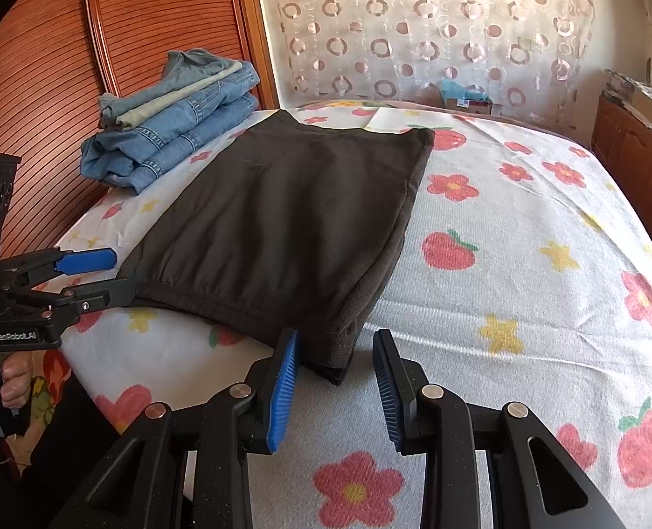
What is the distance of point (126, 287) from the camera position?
0.166 metres

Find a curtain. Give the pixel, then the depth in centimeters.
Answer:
(422, 26), 131.6 centimeters

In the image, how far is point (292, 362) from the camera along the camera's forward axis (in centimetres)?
10.5

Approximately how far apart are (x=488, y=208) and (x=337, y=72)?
2.055 m

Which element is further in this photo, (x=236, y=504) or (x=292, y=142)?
(x=292, y=142)

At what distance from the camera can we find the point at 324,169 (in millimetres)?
240

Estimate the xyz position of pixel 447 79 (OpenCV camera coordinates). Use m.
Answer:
(0.773, -1.195, 1.506)

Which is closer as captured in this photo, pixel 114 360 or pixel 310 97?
pixel 114 360

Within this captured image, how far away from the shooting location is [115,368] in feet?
0.460

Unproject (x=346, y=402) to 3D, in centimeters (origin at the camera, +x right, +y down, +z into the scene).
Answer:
(0.8, 5.8, 11.4)

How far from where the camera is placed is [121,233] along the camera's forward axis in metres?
0.256

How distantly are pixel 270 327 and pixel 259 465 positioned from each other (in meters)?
0.069

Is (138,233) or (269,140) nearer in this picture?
(138,233)

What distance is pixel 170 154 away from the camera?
1.110 feet

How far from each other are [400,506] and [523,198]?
23.5 cm

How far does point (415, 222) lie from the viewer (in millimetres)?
193

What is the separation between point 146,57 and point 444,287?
3.430 ft

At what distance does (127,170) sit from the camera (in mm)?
308

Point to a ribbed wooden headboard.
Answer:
(48, 64)
